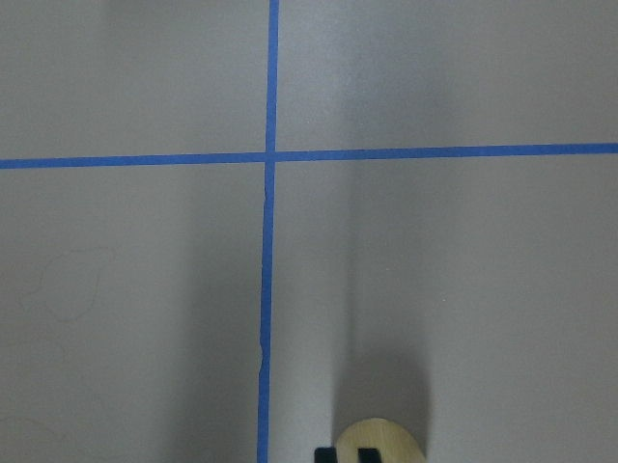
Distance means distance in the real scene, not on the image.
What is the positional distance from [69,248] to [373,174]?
1.030 ft

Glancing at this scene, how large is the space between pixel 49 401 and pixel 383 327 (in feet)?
1.07

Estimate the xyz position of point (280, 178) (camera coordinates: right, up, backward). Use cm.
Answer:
(-2.9, 5.1, -44.3)

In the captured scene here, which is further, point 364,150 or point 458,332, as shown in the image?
point 364,150

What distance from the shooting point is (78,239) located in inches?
17.78

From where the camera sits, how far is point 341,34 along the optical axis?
1.513 ft

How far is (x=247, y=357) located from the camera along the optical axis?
0.42 m

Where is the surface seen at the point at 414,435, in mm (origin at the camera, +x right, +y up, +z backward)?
(92, -182, -394)

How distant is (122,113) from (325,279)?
27.6 centimetres

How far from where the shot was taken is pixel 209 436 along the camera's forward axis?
0.41 metres

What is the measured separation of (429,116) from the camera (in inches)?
17.28

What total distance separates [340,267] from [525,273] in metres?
0.17

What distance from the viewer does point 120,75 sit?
0.48 m

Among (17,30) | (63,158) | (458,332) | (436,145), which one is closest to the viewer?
(458,332)

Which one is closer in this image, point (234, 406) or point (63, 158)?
point (234, 406)

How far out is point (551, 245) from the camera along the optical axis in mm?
409

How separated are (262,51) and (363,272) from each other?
25.2cm

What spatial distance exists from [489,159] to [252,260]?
0.810 feet

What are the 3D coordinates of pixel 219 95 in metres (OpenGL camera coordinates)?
(-0.094, 0.140, -0.463)

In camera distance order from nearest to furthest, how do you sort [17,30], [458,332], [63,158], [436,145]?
[458,332] < [436,145] < [63,158] < [17,30]

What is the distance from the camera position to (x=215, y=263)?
0.43 metres

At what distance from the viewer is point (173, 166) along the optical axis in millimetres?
455

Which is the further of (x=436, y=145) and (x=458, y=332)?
(x=436, y=145)
